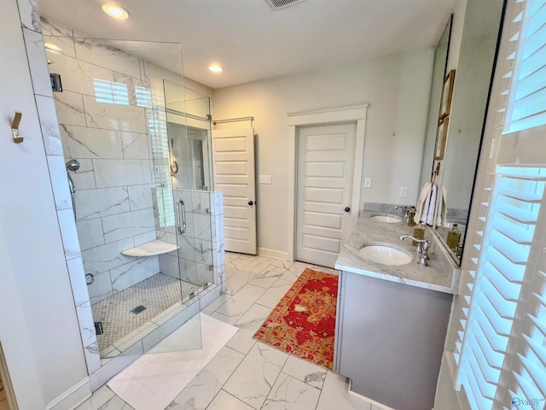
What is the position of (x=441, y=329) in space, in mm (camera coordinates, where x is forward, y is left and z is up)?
(1122, -882, -649)

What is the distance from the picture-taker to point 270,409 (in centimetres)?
131

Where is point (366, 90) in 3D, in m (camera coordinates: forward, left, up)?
(2.51, -1.09, 1.34)

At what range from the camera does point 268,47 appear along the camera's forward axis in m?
2.19

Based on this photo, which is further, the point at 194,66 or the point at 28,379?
the point at 194,66

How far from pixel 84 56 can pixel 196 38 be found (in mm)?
1051

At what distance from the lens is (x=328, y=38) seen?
203 cm

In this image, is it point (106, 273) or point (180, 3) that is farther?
point (106, 273)

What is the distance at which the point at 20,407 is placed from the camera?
1114mm

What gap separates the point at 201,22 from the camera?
1.82 m

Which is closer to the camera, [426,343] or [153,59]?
[426,343]

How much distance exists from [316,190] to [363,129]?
3.17 feet

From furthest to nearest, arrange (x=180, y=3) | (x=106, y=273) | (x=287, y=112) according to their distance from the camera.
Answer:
(x=287, y=112) → (x=106, y=273) → (x=180, y=3)

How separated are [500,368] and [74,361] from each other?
6.66ft

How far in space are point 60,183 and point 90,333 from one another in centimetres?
95

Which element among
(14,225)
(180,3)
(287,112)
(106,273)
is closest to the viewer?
(14,225)

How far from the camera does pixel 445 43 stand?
183 centimetres

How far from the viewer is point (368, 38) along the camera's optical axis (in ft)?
6.73

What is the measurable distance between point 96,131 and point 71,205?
1.32 metres

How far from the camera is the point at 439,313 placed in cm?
112

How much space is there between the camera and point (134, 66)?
2.34 metres

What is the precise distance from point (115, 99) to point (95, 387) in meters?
2.49

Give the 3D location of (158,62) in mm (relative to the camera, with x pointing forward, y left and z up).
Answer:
(2447, 1309, 1621)
